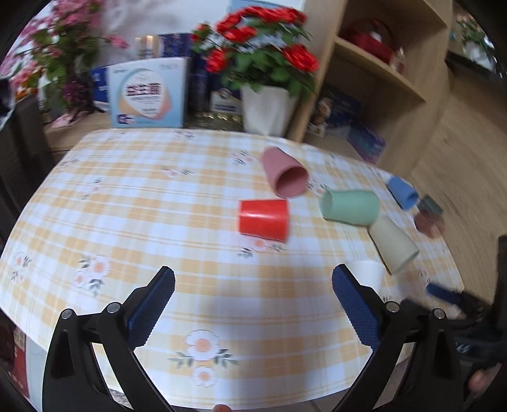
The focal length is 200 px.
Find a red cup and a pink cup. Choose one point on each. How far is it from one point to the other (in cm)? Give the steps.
Red cup: at (265, 219), depth ≈ 26.0 cm
Pink cup: at (287, 176), depth ≈ 39.8 cm
Offset across the image ≈ 10.0 cm
Depth offset = 39.8 − 26.0 = 13.8 cm
Total distance = √(offset across the image² + depth offset²) = √(10.0² + 13.8²) = 17.0 cm
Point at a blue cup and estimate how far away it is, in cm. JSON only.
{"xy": [405, 195], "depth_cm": 43.6}
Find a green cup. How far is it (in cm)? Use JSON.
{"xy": [358, 208], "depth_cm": 32.2}
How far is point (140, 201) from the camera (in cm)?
29.7
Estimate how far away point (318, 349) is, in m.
0.189
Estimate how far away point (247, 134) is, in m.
0.529
